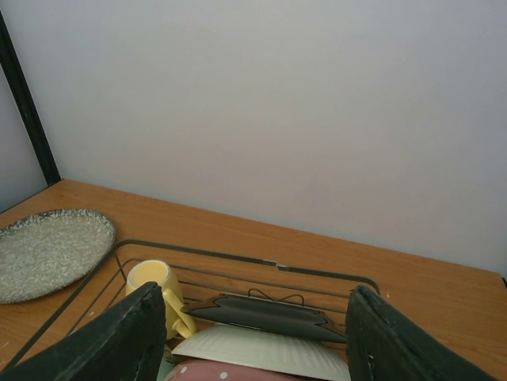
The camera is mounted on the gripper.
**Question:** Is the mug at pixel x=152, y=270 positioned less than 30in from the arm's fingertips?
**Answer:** Yes.

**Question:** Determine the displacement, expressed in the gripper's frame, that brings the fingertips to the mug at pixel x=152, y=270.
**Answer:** Left: 5.7in, down: 8.9in and forward: 10.1in.

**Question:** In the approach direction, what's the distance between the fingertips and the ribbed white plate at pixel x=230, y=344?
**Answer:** About 4.4in.

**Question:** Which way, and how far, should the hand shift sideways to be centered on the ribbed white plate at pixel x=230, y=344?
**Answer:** Left: 0.9in.

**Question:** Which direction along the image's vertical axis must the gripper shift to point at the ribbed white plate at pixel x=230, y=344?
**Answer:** Down.

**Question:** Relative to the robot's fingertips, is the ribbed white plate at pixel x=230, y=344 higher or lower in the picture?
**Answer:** Lower.

